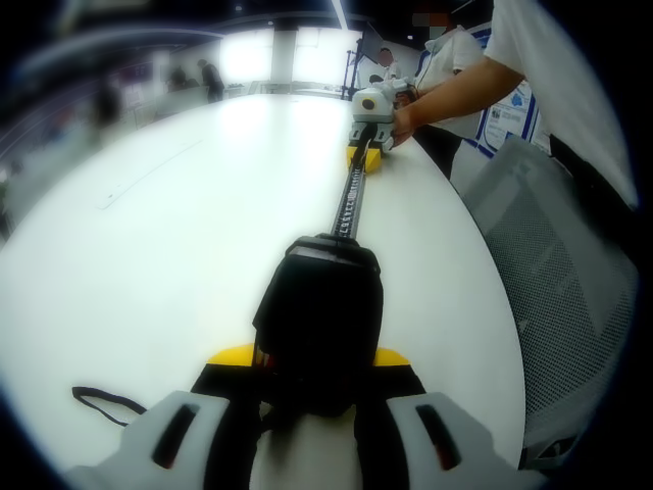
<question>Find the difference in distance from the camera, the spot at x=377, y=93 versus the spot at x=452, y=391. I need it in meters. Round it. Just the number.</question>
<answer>0.18</answer>
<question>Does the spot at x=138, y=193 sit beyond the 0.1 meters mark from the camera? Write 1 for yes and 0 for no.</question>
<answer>1</answer>
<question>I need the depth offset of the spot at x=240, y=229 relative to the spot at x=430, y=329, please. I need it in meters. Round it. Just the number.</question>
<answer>0.06</answer>
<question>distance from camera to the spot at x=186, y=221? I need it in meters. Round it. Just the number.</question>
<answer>0.21</answer>
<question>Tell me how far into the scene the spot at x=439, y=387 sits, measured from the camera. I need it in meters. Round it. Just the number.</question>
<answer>0.11</answer>
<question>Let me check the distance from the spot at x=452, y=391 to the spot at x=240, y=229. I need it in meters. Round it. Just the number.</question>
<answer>0.24</answer>
